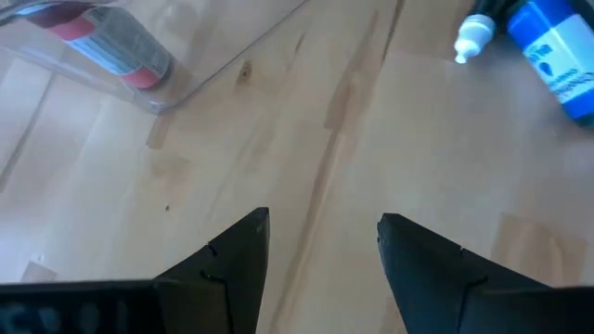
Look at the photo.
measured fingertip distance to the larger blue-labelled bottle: 15 centimeters
